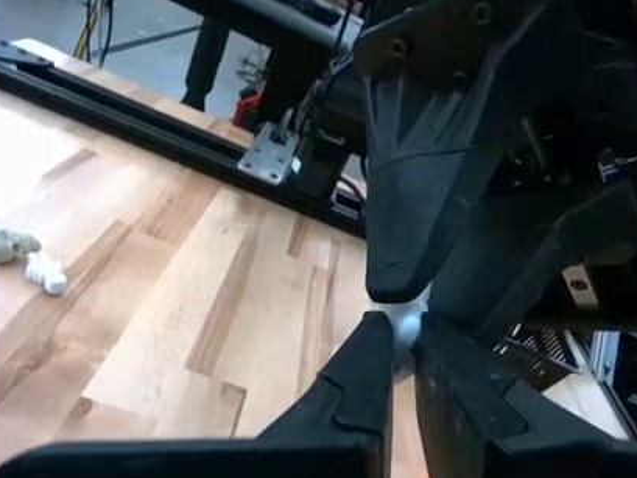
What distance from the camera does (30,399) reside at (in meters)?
0.271

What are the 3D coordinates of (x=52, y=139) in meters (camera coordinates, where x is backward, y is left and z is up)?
(-0.499, 0.252, 0.095)

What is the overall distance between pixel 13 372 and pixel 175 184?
0.270 m

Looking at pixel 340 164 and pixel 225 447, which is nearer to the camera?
pixel 225 447

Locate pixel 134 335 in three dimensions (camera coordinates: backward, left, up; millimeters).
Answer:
(-335, 118, -62)

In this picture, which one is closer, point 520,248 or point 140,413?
point 520,248

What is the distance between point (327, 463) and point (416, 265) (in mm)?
70

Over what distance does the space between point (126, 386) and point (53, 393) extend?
0.037 metres

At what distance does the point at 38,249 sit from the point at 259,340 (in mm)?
162

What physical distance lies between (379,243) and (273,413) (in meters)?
0.243

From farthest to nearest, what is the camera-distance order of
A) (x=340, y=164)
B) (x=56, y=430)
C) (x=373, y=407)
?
1. (x=340, y=164)
2. (x=56, y=430)
3. (x=373, y=407)

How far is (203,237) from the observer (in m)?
0.460

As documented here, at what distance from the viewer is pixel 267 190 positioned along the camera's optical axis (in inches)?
22.35

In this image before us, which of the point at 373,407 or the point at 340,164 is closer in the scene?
the point at 373,407

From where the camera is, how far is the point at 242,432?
0.301 metres

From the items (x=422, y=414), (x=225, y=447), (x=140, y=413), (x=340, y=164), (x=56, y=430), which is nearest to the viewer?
(x=225, y=447)

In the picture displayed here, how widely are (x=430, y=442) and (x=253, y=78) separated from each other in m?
3.459

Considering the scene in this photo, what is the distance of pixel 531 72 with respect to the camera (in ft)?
0.380

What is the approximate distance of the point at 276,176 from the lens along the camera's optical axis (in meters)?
0.580

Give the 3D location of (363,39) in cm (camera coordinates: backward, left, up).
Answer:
(-13.9, -1.3, 5.5)

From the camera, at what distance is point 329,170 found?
57.2 cm

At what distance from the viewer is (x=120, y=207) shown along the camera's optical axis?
0.447 meters

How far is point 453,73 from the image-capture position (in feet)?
0.424
